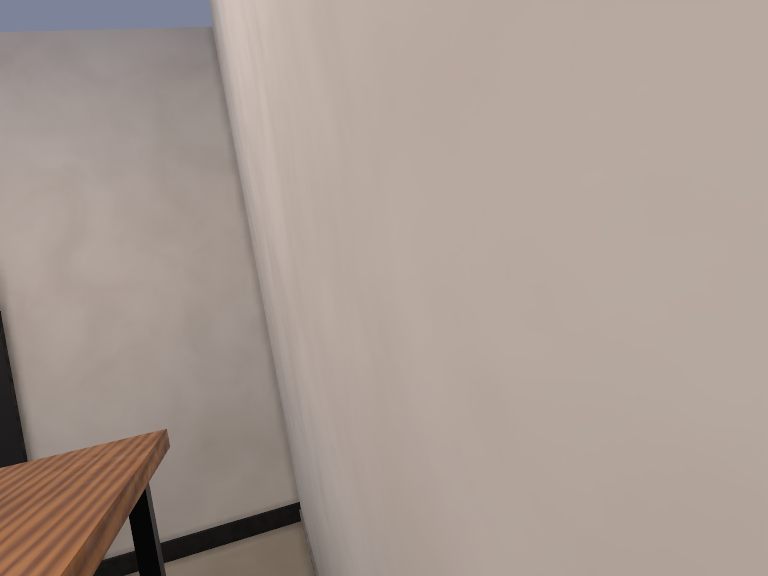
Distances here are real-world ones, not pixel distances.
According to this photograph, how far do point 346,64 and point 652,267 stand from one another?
0.225m

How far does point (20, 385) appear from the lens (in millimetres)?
2160

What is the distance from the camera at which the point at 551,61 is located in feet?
0.361

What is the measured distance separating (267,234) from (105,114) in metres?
1.693

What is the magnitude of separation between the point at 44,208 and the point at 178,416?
114.2 cm

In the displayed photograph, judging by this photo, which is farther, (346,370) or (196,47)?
(196,47)

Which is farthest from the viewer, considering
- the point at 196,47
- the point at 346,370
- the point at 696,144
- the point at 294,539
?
the point at 196,47

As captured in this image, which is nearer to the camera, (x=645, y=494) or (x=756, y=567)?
(x=756, y=567)

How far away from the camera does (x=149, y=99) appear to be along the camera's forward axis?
2.366m

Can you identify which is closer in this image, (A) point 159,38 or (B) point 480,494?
(B) point 480,494

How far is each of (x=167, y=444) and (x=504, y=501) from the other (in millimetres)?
1581

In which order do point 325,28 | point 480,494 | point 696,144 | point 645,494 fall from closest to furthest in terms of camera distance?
point 696,144 → point 645,494 → point 480,494 → point 325,28

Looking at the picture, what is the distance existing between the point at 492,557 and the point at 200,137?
8.447 feet

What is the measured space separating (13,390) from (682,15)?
2.704 meters

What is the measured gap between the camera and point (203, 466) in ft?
7.693

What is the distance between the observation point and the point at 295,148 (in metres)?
0.502

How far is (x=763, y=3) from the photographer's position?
6.7 centimetres

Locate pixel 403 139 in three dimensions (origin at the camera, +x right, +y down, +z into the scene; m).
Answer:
(0.008, -0.063, 0.206)

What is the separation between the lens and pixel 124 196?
231.4 cm

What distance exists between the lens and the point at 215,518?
92.41 inches

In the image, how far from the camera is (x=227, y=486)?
7.773ft

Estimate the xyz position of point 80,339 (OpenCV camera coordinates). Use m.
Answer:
(-1.401, 0.238, 2.233)

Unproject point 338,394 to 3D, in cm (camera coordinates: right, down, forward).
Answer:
(-4.9, 11.4, 51.7)
